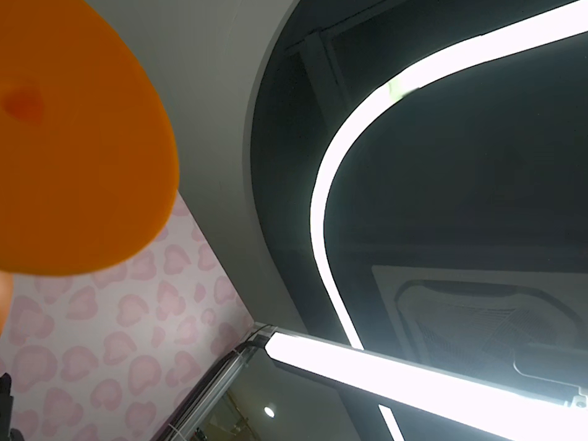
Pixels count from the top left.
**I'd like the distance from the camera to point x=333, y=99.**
2.42 m

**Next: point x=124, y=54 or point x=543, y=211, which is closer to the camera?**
point x=124, y=54

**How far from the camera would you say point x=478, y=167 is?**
2.07 m

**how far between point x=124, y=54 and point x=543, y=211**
2.12 m

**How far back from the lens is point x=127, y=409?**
0.72 m

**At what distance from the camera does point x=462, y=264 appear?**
2.11 m

